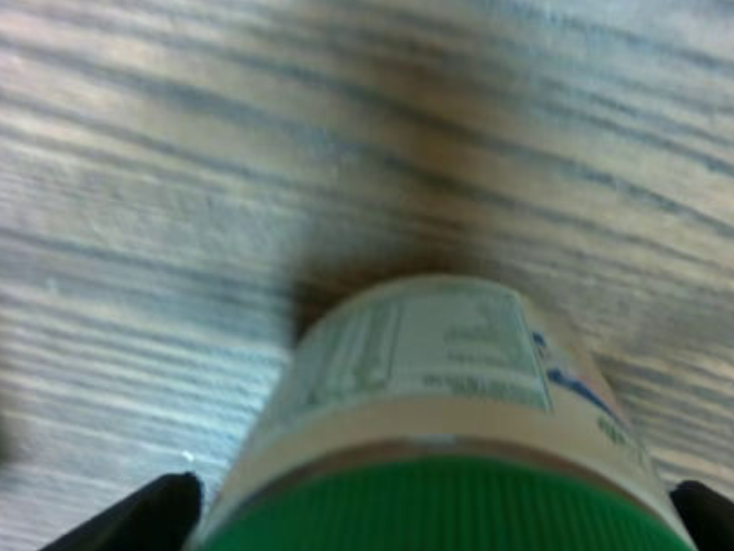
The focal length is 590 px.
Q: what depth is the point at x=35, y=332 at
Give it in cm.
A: 12.9cm
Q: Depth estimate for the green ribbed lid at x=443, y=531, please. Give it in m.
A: 0.051m
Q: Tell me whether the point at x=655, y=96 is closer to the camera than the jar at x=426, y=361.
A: nope
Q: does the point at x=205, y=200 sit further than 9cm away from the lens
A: yep
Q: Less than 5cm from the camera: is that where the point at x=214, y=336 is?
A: nope
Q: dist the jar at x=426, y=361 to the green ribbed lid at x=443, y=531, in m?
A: 0.027m
